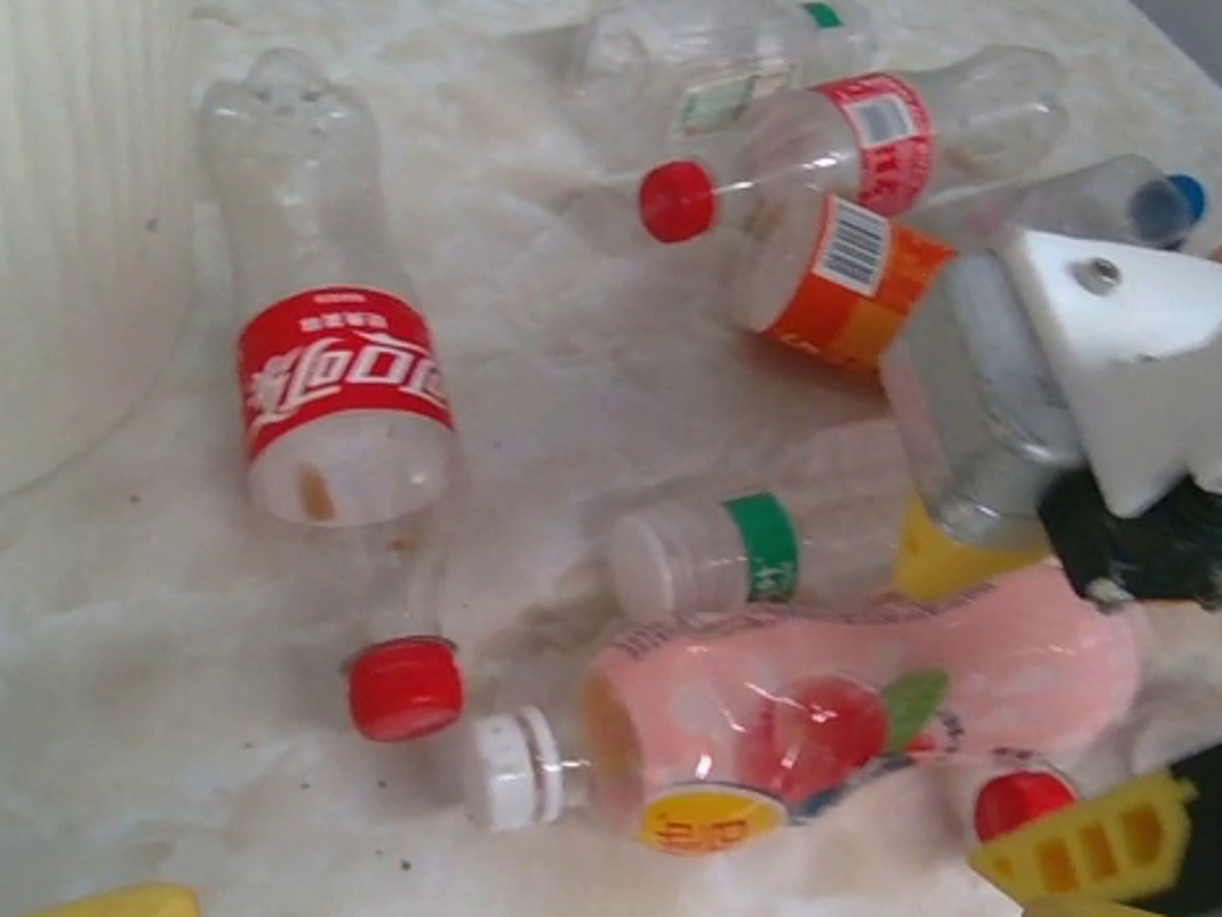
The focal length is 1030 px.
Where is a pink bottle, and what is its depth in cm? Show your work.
Pixel: (710, 730)
Opposite edges: (771, 605), (809, 817)
Span in the image = √((809 - 771)² + (817 - 605)²) = 215 px
True span ≈ 5.8 cm
Depth = focal length · true span / span in the image = 1030 · 5.8 / 215 = 27.8 cm
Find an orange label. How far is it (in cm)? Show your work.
Pixel: (871, 272)
Opposite edges: (828, 363), (890, 222)
Span in the image = √((890 - 828)² + (363 - 222)²) = 154 px
True span ≈ 5.6 cm
Depth = focal length · true span / span in the image = 1030 · 5.6 / 154 = 37.5 cm
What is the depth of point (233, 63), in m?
0.424
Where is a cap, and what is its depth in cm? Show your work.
Pixel: (402, 678)
Opposite edges: (351, 701), (460, 677)
Span in the image = √((460 - 351)² + (701 - 677)²) = 112 px
True span ≈ 2.9 cm
Depth = focal length · true span / span in the image = 1030 · 2.9 / 112 = 26.7 cm
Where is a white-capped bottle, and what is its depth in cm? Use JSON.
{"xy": [676, 58], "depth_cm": 42.7}
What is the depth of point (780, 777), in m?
0.263
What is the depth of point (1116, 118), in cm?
59.9
